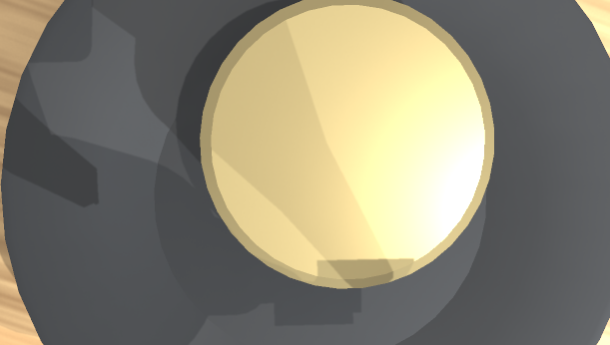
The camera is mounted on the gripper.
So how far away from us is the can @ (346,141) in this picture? ~148 millimetres
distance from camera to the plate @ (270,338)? ~193 millimetres
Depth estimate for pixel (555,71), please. ~170 millimetres
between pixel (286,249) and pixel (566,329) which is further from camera pixel (566,329)
